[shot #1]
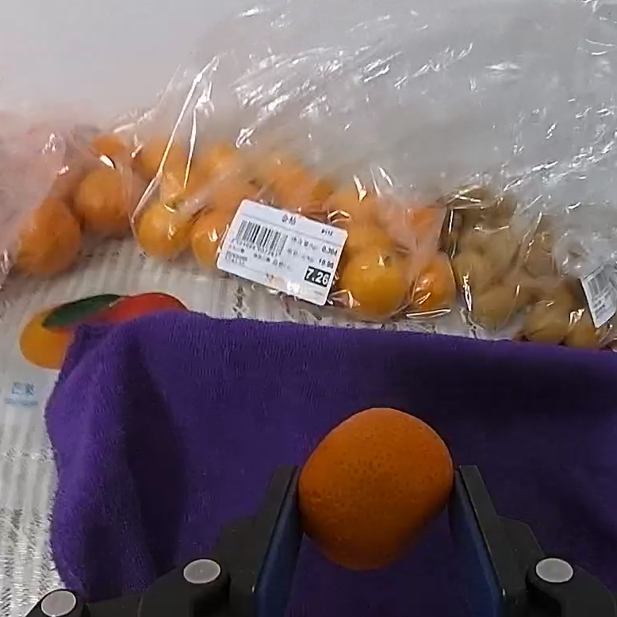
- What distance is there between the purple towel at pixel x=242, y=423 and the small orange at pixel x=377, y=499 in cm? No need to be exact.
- 9 cm.
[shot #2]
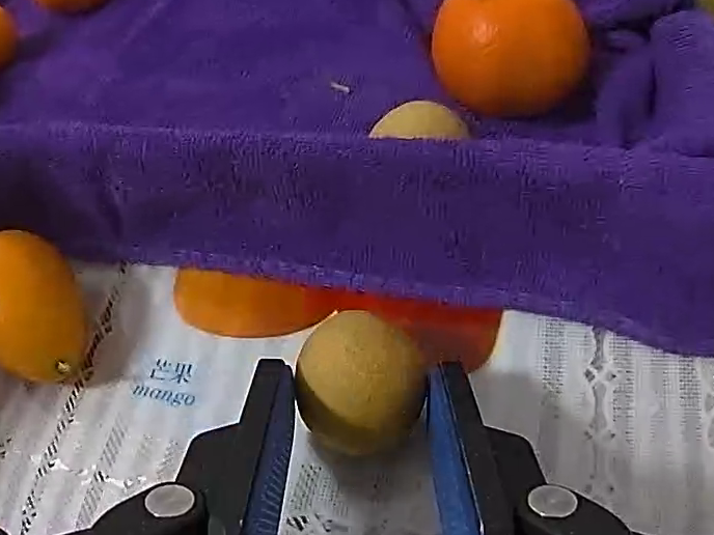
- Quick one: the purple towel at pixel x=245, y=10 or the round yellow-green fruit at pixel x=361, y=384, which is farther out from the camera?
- The purple towel.
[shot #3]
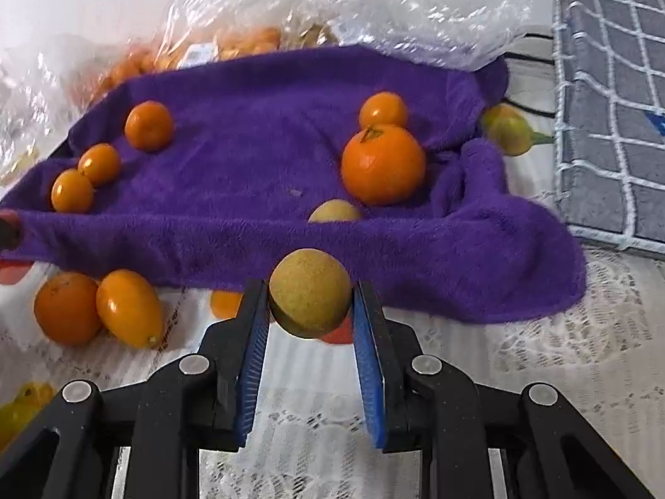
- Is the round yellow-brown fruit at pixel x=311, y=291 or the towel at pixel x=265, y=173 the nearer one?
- The round yellow-brown fruit.
